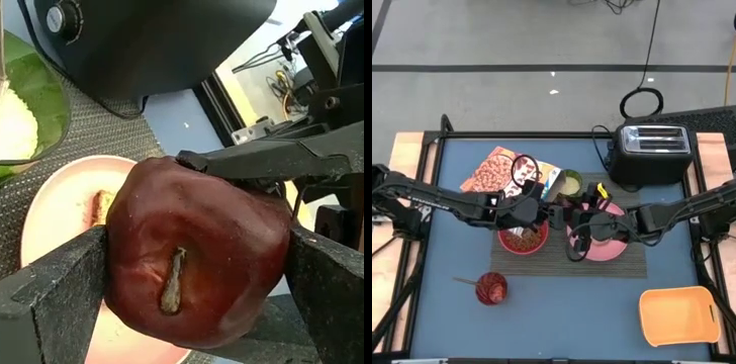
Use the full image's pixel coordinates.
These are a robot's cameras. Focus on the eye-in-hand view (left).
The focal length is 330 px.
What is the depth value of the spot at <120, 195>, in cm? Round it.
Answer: It's about 10 centimetres away.
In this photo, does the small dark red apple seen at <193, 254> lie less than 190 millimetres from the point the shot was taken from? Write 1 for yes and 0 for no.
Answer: 1
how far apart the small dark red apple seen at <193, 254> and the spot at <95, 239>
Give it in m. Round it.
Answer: roughly 0.03 metres
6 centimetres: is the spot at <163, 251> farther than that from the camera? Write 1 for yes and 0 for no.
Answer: 1
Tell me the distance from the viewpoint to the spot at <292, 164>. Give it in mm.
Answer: About 105 millimetres from the camera.
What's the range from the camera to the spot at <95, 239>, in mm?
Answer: That's 94 millimetres.
